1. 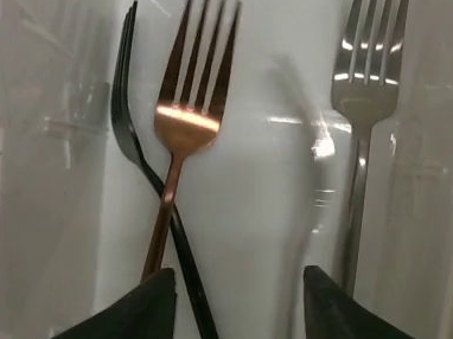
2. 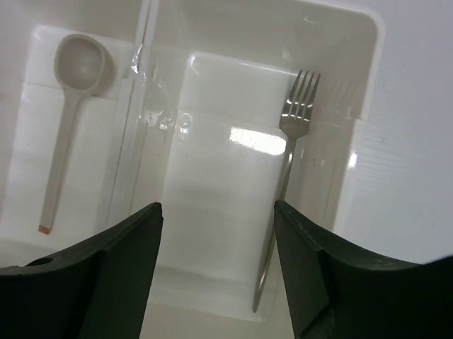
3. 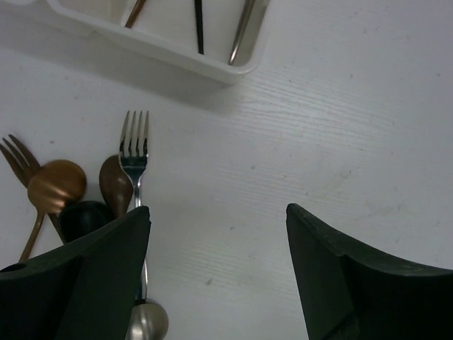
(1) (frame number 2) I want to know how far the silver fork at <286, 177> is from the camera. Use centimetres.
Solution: 25.5cm
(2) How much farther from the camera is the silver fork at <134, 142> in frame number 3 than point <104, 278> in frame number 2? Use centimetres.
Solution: 19.6cm
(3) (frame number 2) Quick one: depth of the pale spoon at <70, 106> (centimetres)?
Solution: 25.1cm
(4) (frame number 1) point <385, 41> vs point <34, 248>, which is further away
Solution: point <385, 41>
